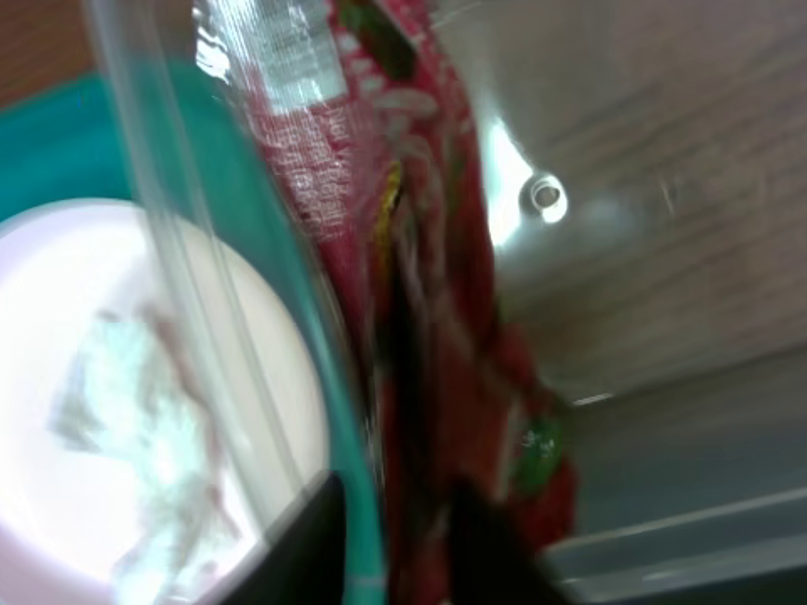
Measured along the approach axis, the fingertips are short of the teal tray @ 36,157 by 166 mm.
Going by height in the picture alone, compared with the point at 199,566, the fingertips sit higher.
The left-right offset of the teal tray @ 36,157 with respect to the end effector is 157 mm left.
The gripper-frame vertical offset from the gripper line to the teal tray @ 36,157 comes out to 30 mm up.
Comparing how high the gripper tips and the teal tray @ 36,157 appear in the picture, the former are lower.
